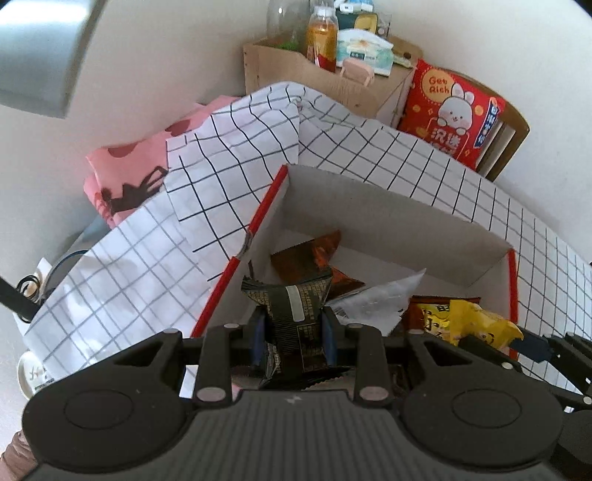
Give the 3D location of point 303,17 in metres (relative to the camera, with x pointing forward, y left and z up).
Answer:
(0.460, -0.021, 0.510)

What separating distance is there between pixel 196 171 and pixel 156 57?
26.0 centimetres

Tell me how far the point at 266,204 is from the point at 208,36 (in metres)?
0.460

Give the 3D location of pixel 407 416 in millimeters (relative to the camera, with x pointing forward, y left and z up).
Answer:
(50, -25, -38)

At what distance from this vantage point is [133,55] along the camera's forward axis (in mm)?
328

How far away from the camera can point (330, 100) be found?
509 mm

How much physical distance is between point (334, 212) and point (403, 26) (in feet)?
3.105

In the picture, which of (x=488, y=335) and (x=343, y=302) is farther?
(x=343, y=302)

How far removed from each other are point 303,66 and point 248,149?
259 mm

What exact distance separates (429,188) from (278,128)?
0.270 metres

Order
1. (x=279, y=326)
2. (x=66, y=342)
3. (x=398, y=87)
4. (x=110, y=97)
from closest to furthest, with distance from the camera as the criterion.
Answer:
1. (x=279, y=326)
2. (x=66, y=342)
3. (x=110, y=97)
4. (x=398, y=87)

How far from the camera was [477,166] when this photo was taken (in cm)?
91.5

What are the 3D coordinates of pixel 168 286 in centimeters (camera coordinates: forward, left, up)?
(31.0, 15.0, -4.7)

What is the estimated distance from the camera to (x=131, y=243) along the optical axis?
31.2cm

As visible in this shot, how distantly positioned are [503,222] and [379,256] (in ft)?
0.924

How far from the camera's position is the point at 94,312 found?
0.254 metres

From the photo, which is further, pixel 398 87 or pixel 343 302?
pixel 398 87

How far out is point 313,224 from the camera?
335mm

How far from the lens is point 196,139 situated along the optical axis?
16.17 inches

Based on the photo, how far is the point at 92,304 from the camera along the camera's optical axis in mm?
255

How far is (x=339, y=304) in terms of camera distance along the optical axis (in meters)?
0.241

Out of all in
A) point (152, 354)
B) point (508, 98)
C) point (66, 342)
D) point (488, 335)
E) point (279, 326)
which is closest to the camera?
point (152, 354)

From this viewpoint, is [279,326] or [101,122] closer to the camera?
[279,326]
